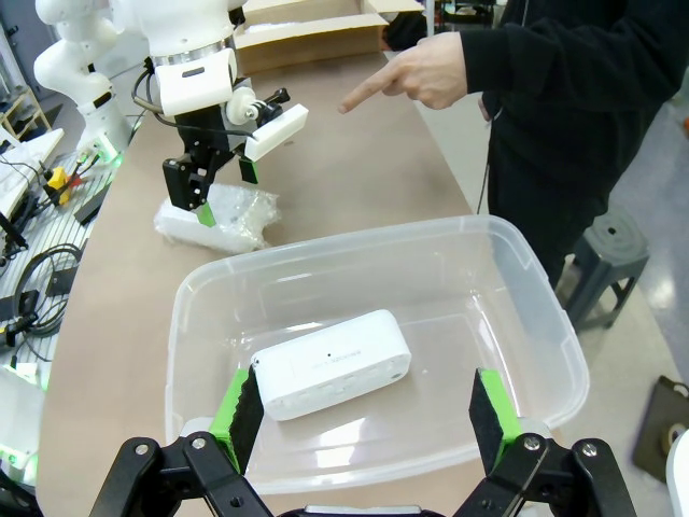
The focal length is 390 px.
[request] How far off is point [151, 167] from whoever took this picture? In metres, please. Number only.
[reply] 0.660
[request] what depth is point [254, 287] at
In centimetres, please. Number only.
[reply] 37.7
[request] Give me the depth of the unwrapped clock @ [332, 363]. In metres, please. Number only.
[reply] 0.315
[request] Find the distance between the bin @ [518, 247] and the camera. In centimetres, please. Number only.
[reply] 34.0
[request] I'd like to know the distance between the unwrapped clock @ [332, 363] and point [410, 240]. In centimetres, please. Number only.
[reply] 13.8
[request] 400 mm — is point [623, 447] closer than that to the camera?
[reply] No
